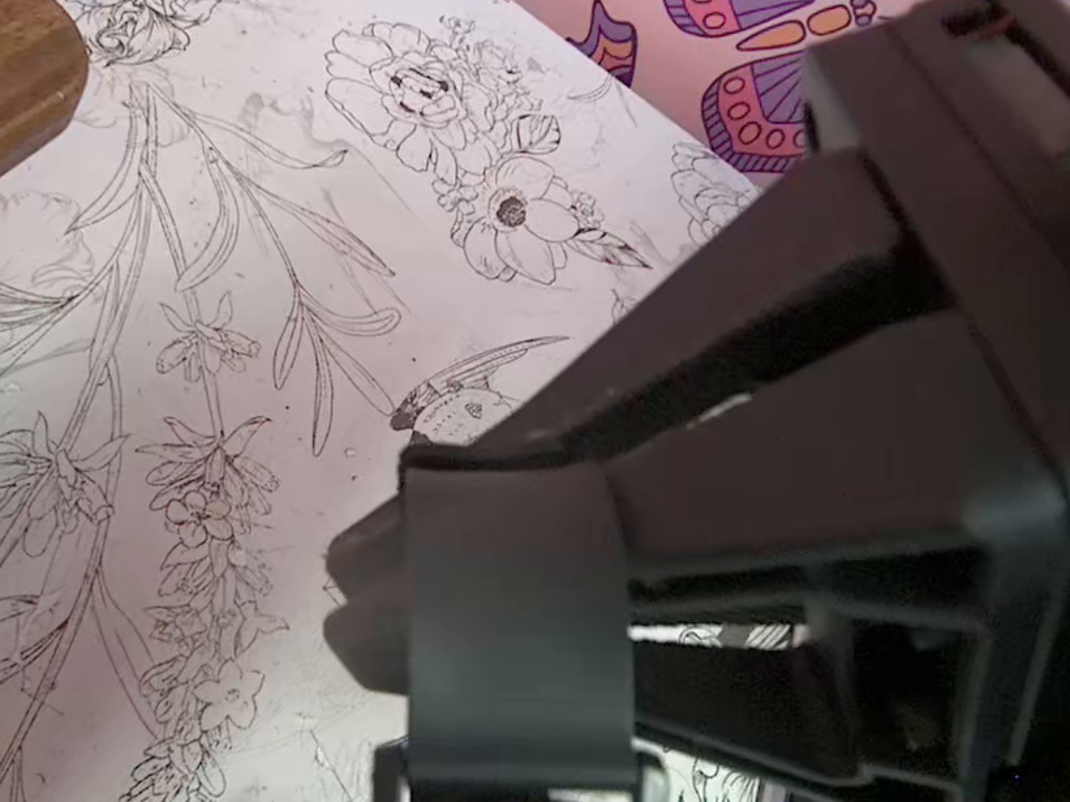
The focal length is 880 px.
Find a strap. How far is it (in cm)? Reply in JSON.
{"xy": [512, 537], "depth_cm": 8.7}
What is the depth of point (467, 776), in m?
0.077
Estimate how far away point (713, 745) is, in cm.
11.3
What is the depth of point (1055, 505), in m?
0.067
